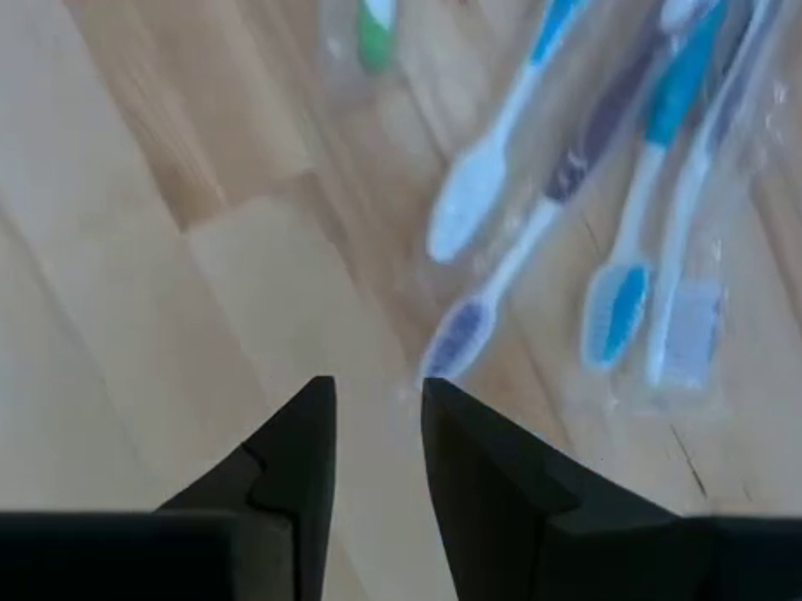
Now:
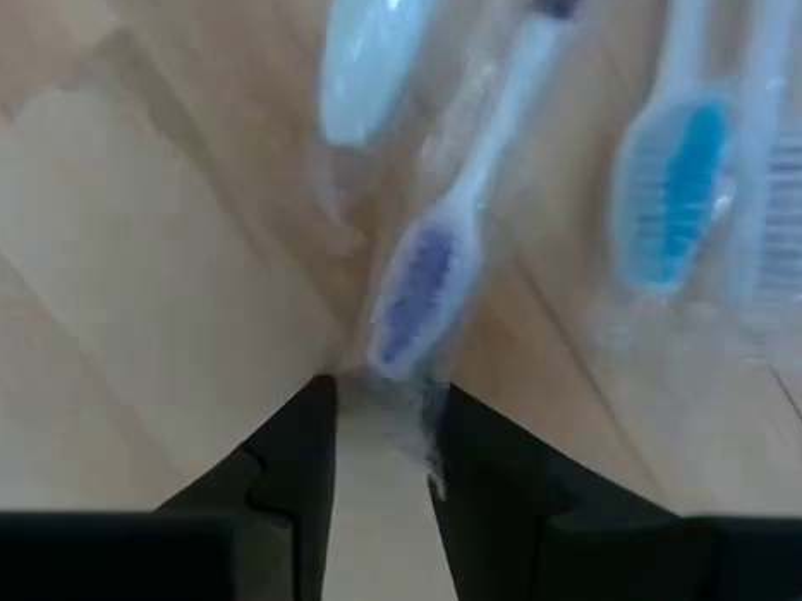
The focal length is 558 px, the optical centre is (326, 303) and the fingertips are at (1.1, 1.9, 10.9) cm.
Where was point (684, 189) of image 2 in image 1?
[620, 312]
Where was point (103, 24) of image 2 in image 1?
[301, 164]
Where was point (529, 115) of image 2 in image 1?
[537, 253]
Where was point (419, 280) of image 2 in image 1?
[459, 333]
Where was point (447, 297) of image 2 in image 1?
[473, 345]
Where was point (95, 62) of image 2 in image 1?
[292, 186]
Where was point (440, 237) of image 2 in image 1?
[475, 309]
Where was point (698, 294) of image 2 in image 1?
[626, 371]
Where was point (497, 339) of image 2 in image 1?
[503, 386]
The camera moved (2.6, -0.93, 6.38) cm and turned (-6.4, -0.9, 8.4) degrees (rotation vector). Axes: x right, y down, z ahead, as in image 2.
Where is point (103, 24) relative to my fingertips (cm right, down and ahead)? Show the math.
In image 1: (301, 164)
Lens distortion: small
With the camera's turn undone = (301, 164) rotated by (6.4, 0.9, -8.4) degrees = (284, 101)
Shift in x = 284 - 103 = 181 px
Pixels from centre = 284 - 326 = -42 px
Depth = (focal length * move right - pixels from centre * move ahead) / shift = (558 * 2.6 - (-42) * 6.38) / 181 = (1450.8 - (-267.96)) / 181 = 1718.76 / 181 = 9.5 cm
Right of the camera = (x - centre x) * depth / focal length = (103 - 326) * 9.5 / 558 = -3.8 cm
Down from the camera = (y - centre y) * depth / focal length = (24 - 303) * 9.5 / 558 = -4.8 cm
From the fingertips = (right, down, depth) - fingertips = (-3.8, -4.8, 9.5) - (1.1, 1.9, 10.9) = (-4.9, -6.7, -1.4) cm
If I closed now, would that point be between the fingertips? no
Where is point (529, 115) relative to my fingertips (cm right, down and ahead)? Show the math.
In image 1: (537, 253)
Lens distortion: small
With the camera's turn undone = (537, 253) rotated by (6.4, 0.9, -8.4) degrees = (537, 157)
Shift in y = 157 - 115 = 42 px
Pixels from centre = 157 - 303 = -146 px
Depth = (focal length * move down - pixels from centre * move ahead) / shift = (558 * (-0.93) - (-146) * 6.38) / 42 = (-518.94 - (-931.48)) / 42 = 412.54 / 42 = 9.8 cm
Right of the camera = (x - centre x) * depth / focal length = (529 - 326) * 9.8 / 558 = 3.6 cm
Down from the camera = (y - centre y) * depth / focal length = (115 - 303) * 9.8 / 558 = -3.3 cm
From the fingertips = (right, down, depth) - fingertips = (3.6, -3.3, 9.8) - (1.1, 1.9, 10.9) = (2.5, -5.2, -1.1) cm
If I closed now, would that point be between the fingertips? no
